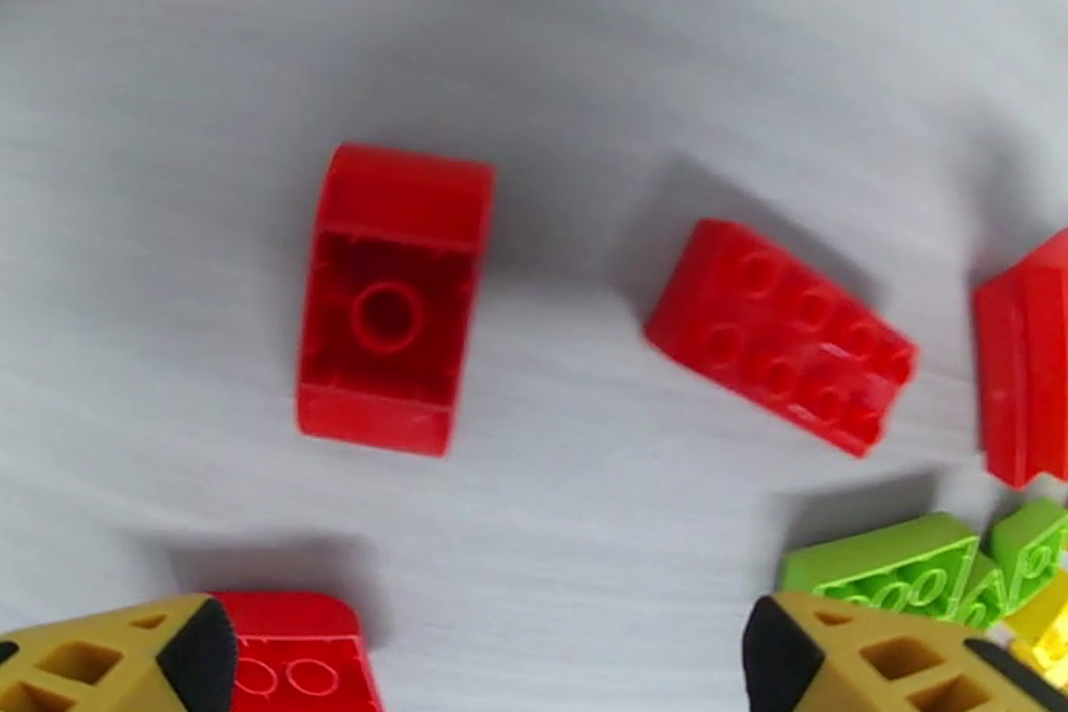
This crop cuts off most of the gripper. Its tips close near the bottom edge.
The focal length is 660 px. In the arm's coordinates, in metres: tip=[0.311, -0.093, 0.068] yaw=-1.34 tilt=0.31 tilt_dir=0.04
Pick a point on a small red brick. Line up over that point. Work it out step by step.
Small red brick: at (301, 675)
Going straight down, the gripper lands at: (455, 501)
Offset right in the image ≈ -0.038 m
Offset up in the image ≈ -0.041 m
Image right, in the arm's axes = (cos(yaw), sin(yaw)) = (cos(-1.34), sin(-1.34)) = (0.229, -0.973)
Image up, in the arm's axes = (-sin(yaw), cos(yaw)) = (0.973, 0.229)
Move = offset right × image right + offset up × image up = -0.038 × (0.229, -0.973) + (-0.041) × (0.973, 0.229) = (-0.049, 0.028) m
New position = tip + move = (0.311, -0.093) + (-0.049, 0.028) = (0.262, -0.065) m
Distance to move = √((-0.049)² + 0.028²) = 0.056 m
Lined up to begin with (within 0.02 m)? 0.056 ≥ 0.02, so no
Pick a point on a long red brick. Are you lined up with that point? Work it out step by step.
Long red brick: at (775, 337)
Going straight down, the gripper lands at: (455, 501)
Offset right in the image ≈ 0.066 m
Offset up in the image ≈ 0.043 m
Image right, in the arm's axes = (cos(yaw), sin(yaw)) = (cos(-1.34), sin(-1.34)) = (0.229, -0.973)
Image up, in the arm's axes = (-sin(yaw), cos(yaw)) = (0.973, 0.229)
Move = offset right × image right + offset up × image up = 0.066 × (0.229, -0.973) + 0.043 × (0.973, 0.229) = (0.057, -0.054) m
New position = tip + move = (0.311, -0.093) + (0.057, -0.054) = (0.368, -0.147) m
Distance to move = √(0.057² + (-0.054)²) = 0.079 m
Lined up (within 0.02 m)? 0.079 ≥ 0.02, so no
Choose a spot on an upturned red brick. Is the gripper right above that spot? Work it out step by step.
Upturned red brick: at (391, 321)
Going straight down, the gripper lands at: (455, 501)
Offset right in the image ≈ -0.014 m
Offset up in the image ≈ 0.046 m
Image right, in the arm's axes = (cos(yaw), sin(yaw)) = (cos(-1.34), sin(-1.34)) = (0.229, -0.973)
Image up, in the arm's axes = (-sin(yaw), cos(yaw)) = (0.973, 0.229)
Move = offset right × image right + offset up × image up = -0.014 × (0.229, -0.973) + 0.046 × (0.973, 0.229) = (0.042, 0.024) m
New position = tip + move = (0.311, -0.093) + (0.042, 0.024) = (0.353, -0.069) m
Distance to move = √(0.042² + 0.024²) = 0.048 m
Lined up (within 0.02 m)? 0.048 ≥ 0.02, so no
